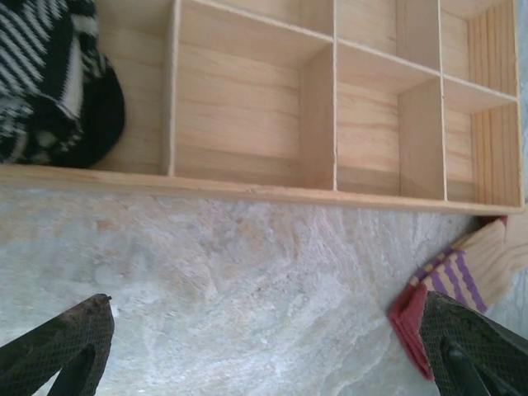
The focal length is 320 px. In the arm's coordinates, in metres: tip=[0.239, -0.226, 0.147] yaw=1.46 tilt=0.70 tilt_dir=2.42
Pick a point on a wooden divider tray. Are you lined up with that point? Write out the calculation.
Wooden divider tray: pixel (247, 186)
Going straight down, the gripper lands at: (178, 261)
Error right in the image ~ 0.031 m
Error up in the image ~ 0.049 m
Image right, in the arm's axes = (cos(yaw), sin(yaw)) = (cos(1.46), sin(1.46)) = (0.111, 0.994)
Image up, in the arm's axes = (-sin(yaw), cos(yaw)) = (-0.994, 0.111)
Move = error right * image right + error up * image up = 0.031 * (0.111, 0.994) + 0.049 * (-0.994, 0.111) = (-0.045, 0.036) m
Goal = tip + move = (0.239, -0.226) + (-0.045, 0.036) = (0.194, -0.190) m
Distance to move = sqrt((-0.045)**2 + 0.036**2) = 0.058 m
Lined up (within 0.02 m)? 0.058 >= 0.02, so no
